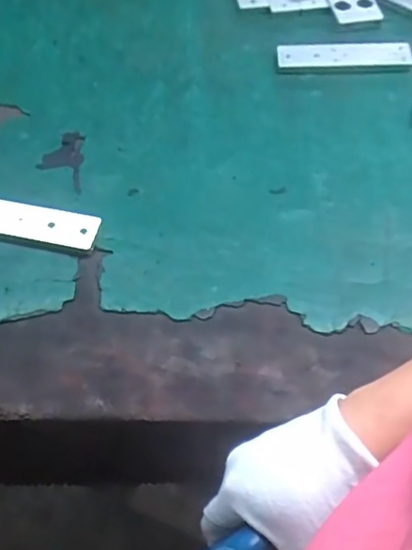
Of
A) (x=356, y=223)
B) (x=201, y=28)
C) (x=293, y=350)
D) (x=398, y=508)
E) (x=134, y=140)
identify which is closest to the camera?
(x=398, y=508)

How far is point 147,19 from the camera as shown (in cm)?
73.5

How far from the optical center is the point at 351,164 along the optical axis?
0.600m

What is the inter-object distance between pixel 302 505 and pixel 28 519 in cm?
88.9

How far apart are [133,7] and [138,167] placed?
0.900 ft

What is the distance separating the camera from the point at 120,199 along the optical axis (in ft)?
1.889

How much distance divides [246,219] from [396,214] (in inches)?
5.71

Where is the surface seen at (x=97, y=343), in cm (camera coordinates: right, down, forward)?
(-9.2, 5.9, 48.9)

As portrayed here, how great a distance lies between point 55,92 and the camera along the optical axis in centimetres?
65.3

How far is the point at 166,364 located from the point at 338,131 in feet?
1.057

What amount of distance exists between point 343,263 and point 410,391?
9.36 inches

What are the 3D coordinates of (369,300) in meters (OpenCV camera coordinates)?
(0.145, 0.023, 0.520)

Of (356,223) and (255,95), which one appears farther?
(255,95)

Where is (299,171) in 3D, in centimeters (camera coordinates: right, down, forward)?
(9.6, -10.5, 59.6)

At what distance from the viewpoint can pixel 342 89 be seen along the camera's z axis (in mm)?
666

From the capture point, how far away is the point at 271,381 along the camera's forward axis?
0.472 m

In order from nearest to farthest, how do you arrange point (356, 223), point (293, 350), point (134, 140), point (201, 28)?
point (293, 350) < point (356, 223) < point (134, 140) < point (201, 28)

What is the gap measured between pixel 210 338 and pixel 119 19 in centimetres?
46.0

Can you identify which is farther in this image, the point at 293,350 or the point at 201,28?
the point at 201,28

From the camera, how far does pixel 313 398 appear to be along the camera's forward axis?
18.22 inches

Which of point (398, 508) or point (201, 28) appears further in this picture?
point (201, 28)

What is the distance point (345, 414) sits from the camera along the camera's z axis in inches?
12.40

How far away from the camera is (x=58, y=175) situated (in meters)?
0.588
